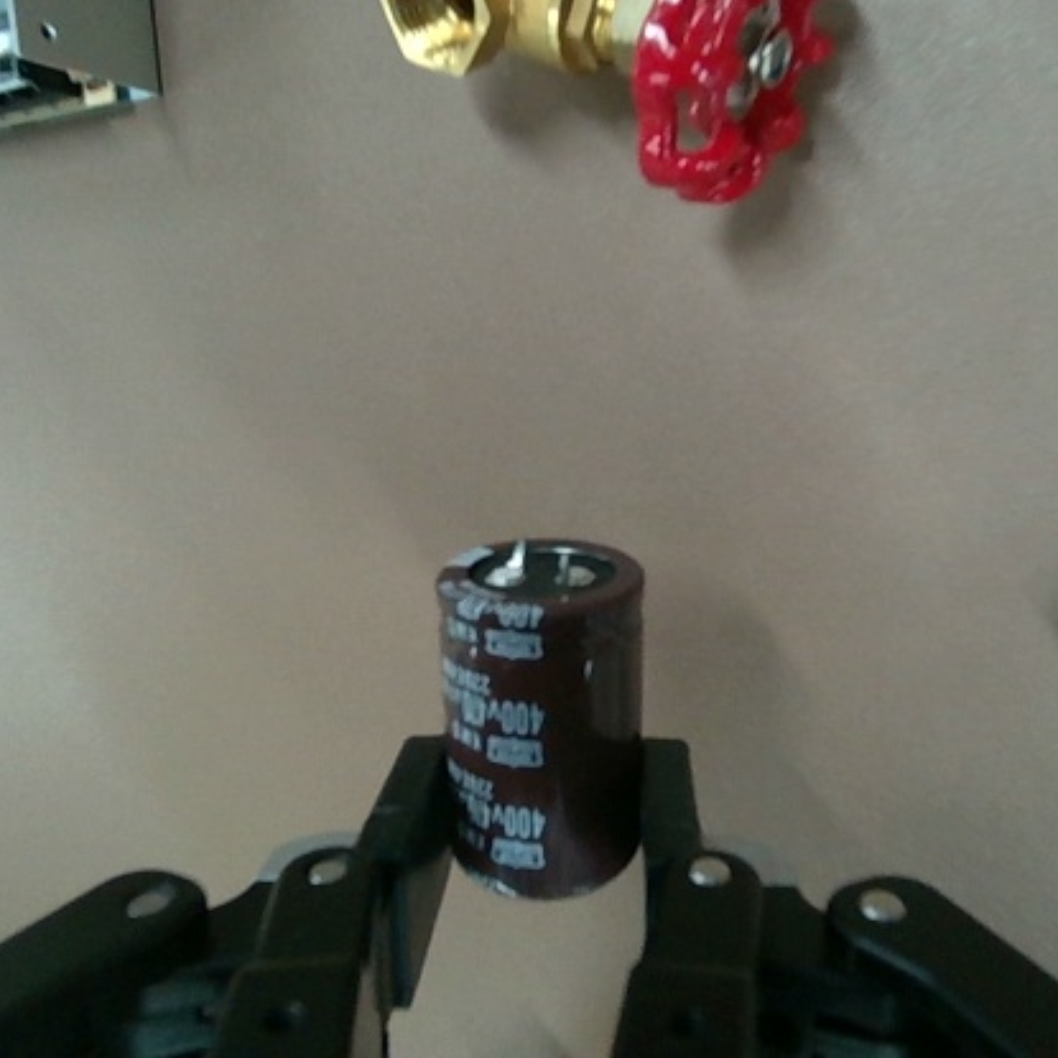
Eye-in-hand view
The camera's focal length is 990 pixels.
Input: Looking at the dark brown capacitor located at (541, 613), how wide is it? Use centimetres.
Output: Maybe 3 centimetres.
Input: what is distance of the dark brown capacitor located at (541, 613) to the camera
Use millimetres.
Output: I'd estimate 129 millimetres.
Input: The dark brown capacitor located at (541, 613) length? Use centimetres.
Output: 5 centimetres, roughly.
